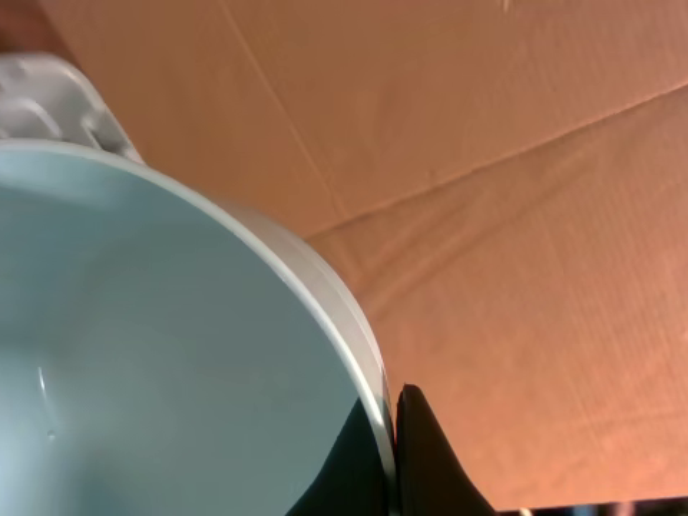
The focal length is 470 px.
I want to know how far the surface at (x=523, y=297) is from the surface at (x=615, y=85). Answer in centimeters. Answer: 18.6 centimeters
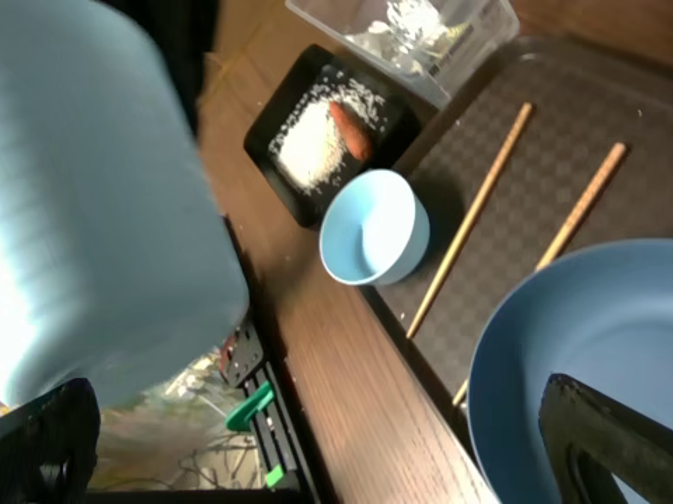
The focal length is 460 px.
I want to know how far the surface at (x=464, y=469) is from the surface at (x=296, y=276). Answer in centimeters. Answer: 29.8 centimeters
